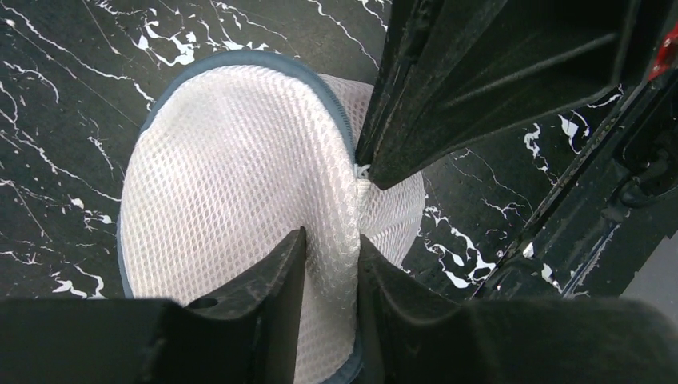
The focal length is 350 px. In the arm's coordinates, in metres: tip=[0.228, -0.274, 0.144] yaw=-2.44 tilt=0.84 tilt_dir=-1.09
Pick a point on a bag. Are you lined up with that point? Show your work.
Bag: pixel (232, 175)
Going straight down, the gripper lands at: (328, 238)
Offset right in the picture ≈ -0.041 m
Offset up in the picture ≈ 0.028 m
Picture right, in the arm's axes = (cos(yaw), sin(yaw)) = (cos(-2.44), sin(-2.44)) = (-0.764, -0.645)
Picture up, in the arm's axes = (-sin(yaw), cos(yaw)) = (0.645, -0.764)
Move = offset right × picture right + offset up × picture up = -0.041 × (-0.764, -0.645) + 0.028 × (0.645, -0.764) = (0.049, 0.005) m
Goal = tip + move = (0.228, -0.274) + (0.049, 0.005) = (0.277, -0.269) m
Distance to move = √(0.049² + 0.005²) = 0.049 m
Lined up (within 0.02 m)? 0.049 ≥ 0.02, so no
